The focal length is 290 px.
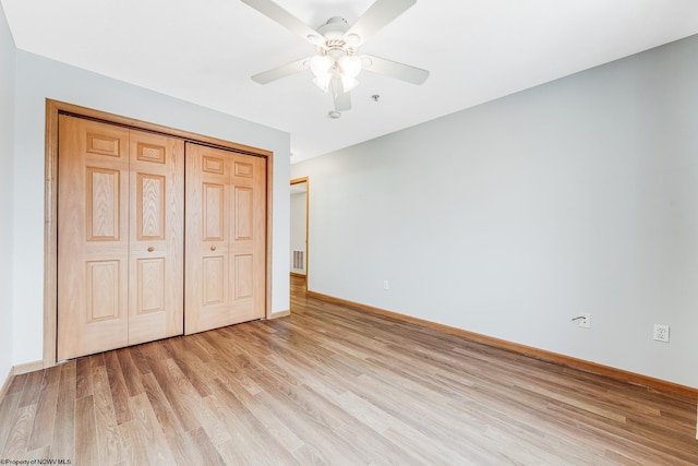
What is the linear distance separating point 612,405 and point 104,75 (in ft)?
14.6

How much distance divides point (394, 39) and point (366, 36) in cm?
50

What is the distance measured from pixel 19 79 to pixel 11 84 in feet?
0.54

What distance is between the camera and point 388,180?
3.79 metres

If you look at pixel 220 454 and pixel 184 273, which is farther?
pixel 184 273

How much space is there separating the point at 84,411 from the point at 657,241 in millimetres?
3862

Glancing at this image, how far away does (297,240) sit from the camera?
23.2ft

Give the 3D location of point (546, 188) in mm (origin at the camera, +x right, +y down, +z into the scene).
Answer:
(1741, -393, 2525)

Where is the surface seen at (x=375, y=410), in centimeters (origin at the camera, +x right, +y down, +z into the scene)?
(16, 107, 172)

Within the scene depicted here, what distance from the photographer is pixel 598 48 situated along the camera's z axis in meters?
2.05

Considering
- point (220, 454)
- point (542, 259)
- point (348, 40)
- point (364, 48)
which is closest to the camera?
point (220, 454)

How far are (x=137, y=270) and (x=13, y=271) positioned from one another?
29.3 inches

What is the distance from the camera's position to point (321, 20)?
70.7 inches

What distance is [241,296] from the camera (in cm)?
334

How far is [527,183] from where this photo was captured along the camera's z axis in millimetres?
2637

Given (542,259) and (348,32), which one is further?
(542,259)

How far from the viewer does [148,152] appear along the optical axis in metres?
2.67

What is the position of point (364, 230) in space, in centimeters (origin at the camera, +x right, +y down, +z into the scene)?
(23, -3, 410)

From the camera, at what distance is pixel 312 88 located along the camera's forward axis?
2.62 meters

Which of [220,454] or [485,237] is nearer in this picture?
[220,454]

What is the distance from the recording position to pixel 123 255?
254 cm

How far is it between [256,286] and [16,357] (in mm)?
1912

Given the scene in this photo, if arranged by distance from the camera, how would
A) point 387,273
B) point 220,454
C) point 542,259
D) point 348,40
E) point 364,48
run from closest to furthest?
point 220,454, point 348,40, point 364,48, point 542,259, point 387,273
